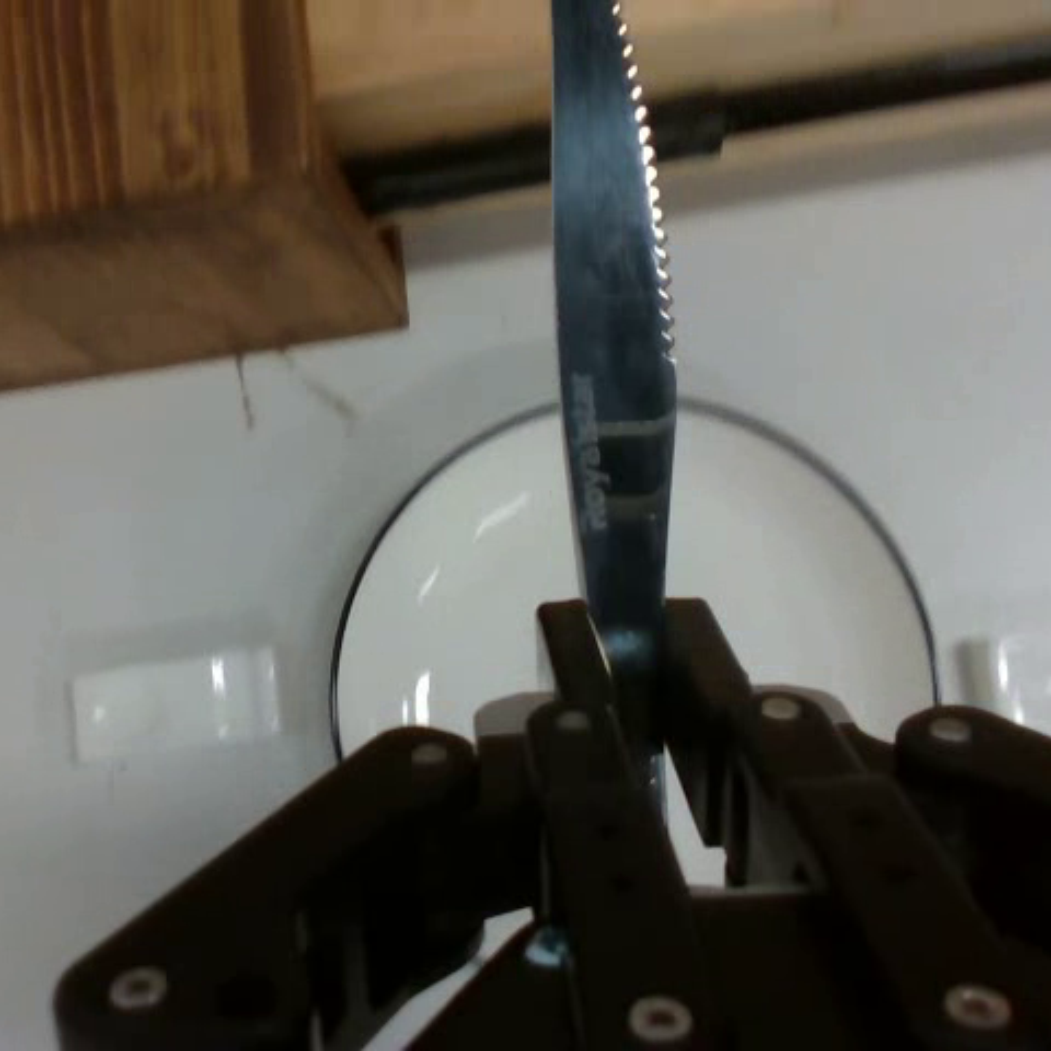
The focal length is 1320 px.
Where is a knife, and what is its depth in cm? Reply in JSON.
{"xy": [609, 239], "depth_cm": 17.5}
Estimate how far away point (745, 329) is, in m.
0.45
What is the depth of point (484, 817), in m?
0.14
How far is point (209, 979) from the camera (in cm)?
10.6
